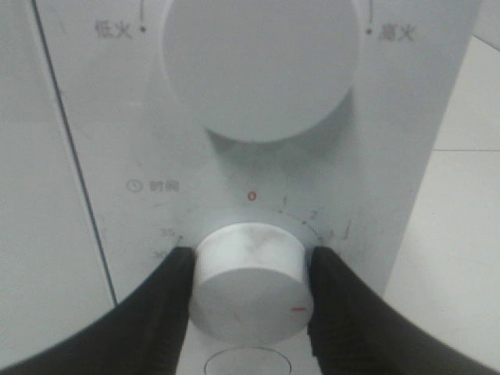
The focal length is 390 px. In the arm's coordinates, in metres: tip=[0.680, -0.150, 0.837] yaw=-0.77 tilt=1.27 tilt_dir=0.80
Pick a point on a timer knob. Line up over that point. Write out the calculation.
Timer knob: at (250, 300)
Going straight down, the gripper lands at: (251, 274)
Gap right in the picture ≈ 0.001 m
Gap up in the picture ≈ -0.012 m
Picture right, in the arm's axes = (cos(yaw), sin(yaw)) = (cos(-0.77), sin(-0.77)) = (0.718, -0.696)
Picture up, in the arm's axes = (-sin(yaw), cos(yaw)) = (0.696, 0.718)
Move = gap right × picture right + gap up × picture up = 0.001 × (0.718, -0.696) + (-0.012) × (0.696, 0.718) = (-0.008, -0.009) m
Target = tip + move = (0.680, -0.150) + (-0.008, -0.009) = (0.672, -0.159) m
Distance to move = √((-0.008)² + (-0.009)²) = 0.012 m
Lined up before moving (within 0.02 m)? 0.012 < 0.02, so yes
